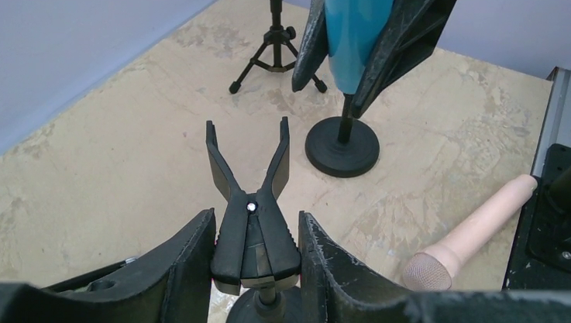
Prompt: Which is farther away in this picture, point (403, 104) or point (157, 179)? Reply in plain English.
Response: My answer is point (403, 104).

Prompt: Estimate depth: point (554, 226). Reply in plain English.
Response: Maybe 41.2 centimetres.

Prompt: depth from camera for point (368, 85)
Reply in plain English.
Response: 17.2 centimetres from the camera.

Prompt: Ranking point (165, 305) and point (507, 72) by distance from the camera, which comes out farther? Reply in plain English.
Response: Farther: point (507, 72)

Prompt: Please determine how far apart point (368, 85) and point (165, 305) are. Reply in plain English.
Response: The distance is about 15.6 centimetres.

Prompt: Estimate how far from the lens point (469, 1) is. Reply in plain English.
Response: 60.6 centimetres from the camera.

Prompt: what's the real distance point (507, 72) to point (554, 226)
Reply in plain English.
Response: It comes to 32.4 centimetres.

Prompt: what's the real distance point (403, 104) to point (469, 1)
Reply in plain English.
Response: 23.4 centimetres or so.

